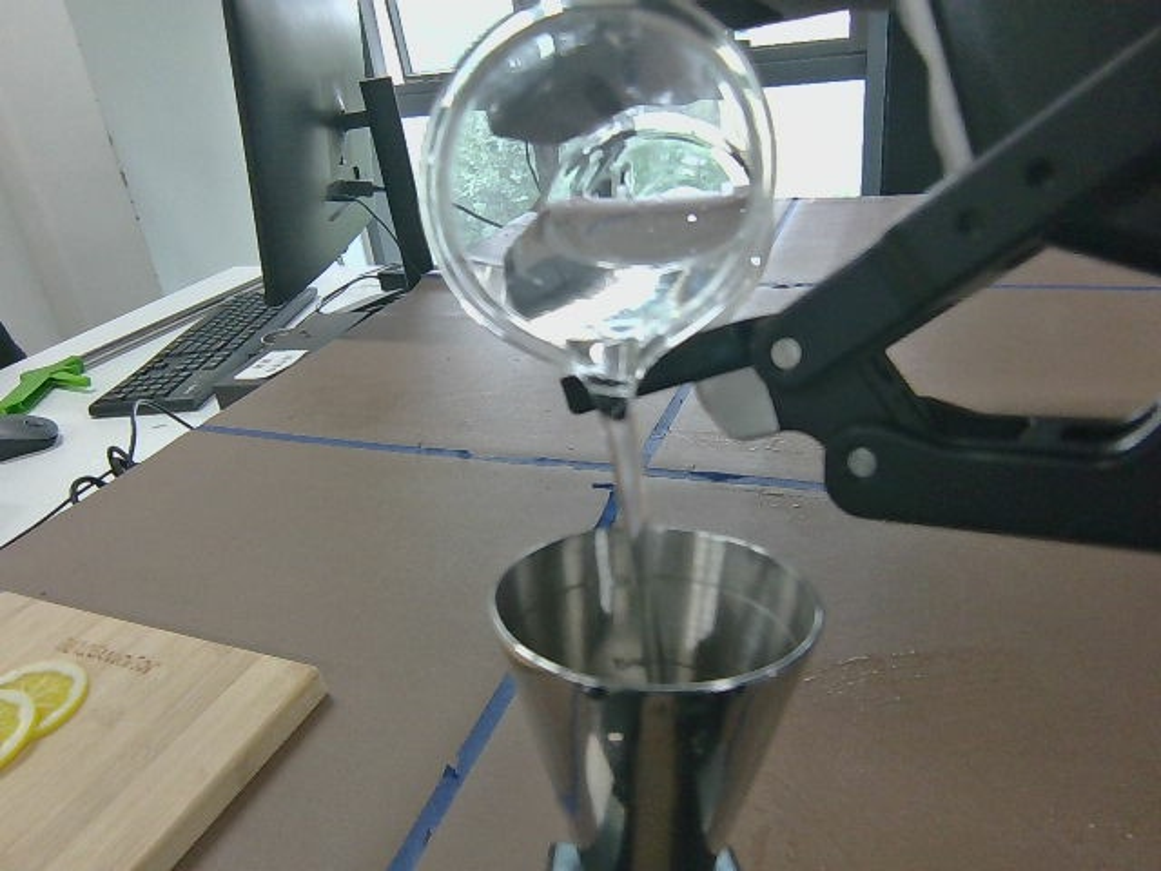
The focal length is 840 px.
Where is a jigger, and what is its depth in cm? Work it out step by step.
Position in the image: (650, 757)
Endpoints: (521, 698), (788, 698)
Size in the image = 788 − 521 = 267 px
Actual size ≈ 4.4 cm
Distance from the camera = focal length × actual size / size in the image = 840 × 4.4 / 267 = 13.8 cm
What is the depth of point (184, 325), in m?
1.33
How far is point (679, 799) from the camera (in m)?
0.13
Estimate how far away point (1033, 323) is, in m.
0.73
